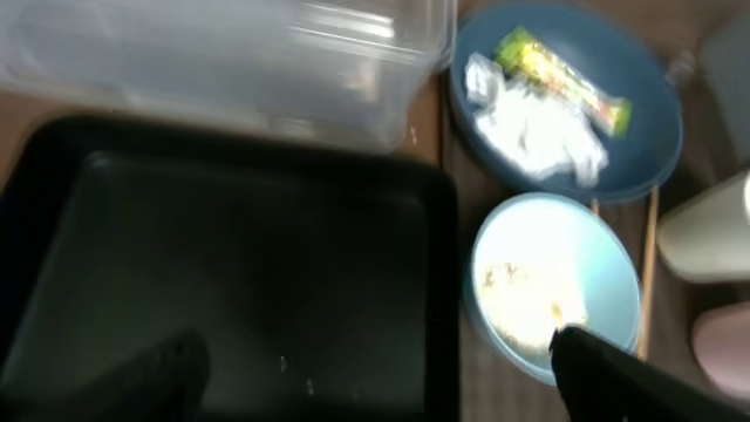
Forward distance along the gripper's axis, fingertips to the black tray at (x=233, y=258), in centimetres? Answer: 14.6 cm.
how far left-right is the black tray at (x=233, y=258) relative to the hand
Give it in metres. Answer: 0.097 m left.
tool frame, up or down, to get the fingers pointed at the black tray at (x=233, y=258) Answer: Down.
